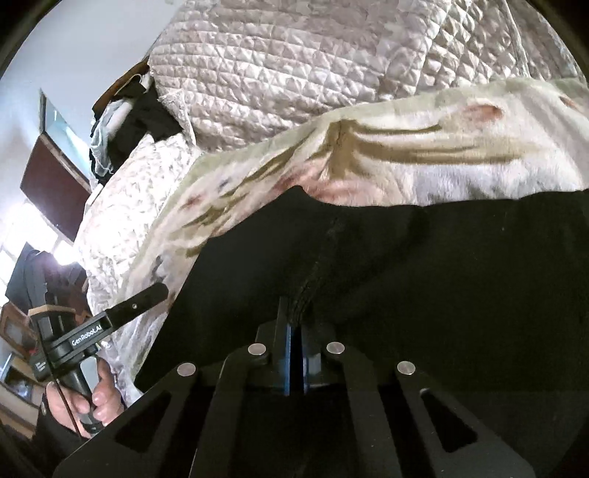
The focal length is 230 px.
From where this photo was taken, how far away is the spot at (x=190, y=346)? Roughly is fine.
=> 16 cm
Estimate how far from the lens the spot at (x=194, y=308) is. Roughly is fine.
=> 19 cm
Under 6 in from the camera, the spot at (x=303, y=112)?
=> No
